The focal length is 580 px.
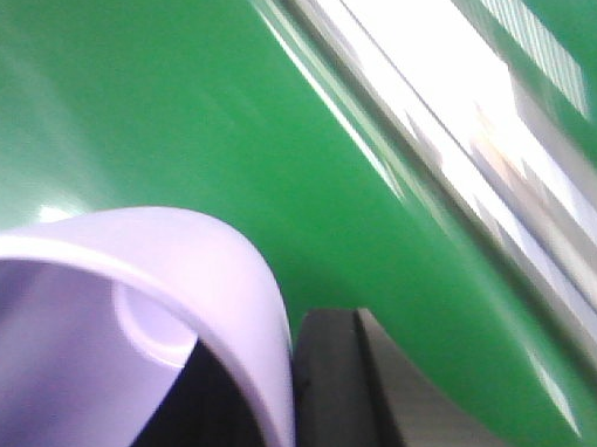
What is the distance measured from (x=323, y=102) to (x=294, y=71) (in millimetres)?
22

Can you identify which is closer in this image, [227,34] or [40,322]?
[40,322]

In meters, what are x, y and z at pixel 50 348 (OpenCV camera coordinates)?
(-0.064, 0.032, 0.149)

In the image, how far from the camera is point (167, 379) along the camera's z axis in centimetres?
18.0

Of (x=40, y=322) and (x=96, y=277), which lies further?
(x=96, y=277)

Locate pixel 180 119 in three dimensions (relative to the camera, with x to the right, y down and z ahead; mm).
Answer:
(-57, -51, 278)

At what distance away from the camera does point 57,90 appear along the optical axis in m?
0.272

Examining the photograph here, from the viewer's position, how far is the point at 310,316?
11.2cm

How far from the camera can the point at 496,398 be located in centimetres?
28.2

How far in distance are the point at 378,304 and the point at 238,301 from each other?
0.191 metres

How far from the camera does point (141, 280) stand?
0.264 ft

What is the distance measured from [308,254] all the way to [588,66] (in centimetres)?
18.7

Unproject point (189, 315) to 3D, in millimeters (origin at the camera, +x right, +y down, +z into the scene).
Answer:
(-15, 13, 80)

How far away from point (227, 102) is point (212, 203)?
2.02 inches

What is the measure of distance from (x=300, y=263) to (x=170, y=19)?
0.453ft

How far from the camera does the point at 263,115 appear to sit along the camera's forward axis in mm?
285

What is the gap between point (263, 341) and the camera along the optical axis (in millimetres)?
93

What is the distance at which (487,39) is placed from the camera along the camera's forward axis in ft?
1.026

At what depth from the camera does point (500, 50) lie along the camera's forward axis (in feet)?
1.026

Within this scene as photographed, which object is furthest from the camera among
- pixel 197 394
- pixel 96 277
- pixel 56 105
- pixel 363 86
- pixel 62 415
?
pixel 363 86

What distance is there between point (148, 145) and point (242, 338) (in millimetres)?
207

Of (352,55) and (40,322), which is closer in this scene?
(40,322)

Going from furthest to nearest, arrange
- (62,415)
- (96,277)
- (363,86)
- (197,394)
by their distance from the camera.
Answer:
(363,86) > (96,277) > (62,415) > (197,394)
